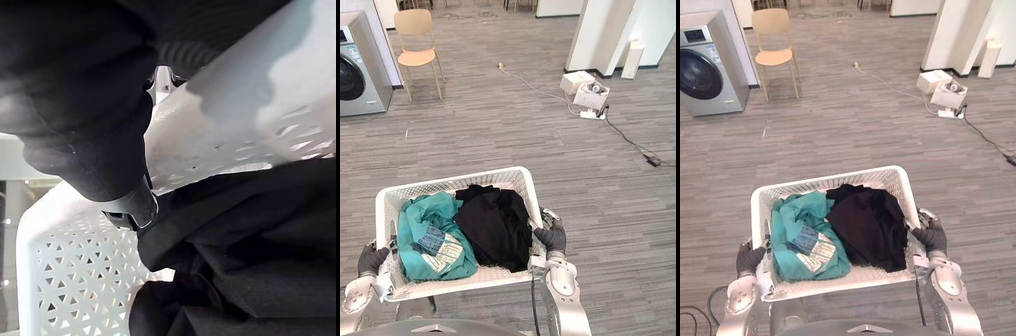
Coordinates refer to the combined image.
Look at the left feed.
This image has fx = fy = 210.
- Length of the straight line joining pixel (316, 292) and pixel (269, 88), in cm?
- about 9.1 cm
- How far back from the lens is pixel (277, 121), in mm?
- about 74 mm
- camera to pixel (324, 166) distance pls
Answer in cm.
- about 11.1 cm
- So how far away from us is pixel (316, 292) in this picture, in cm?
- about 9.6 cm
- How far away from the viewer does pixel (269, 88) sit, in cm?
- about 6.5 cm
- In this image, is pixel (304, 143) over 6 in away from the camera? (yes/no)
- no
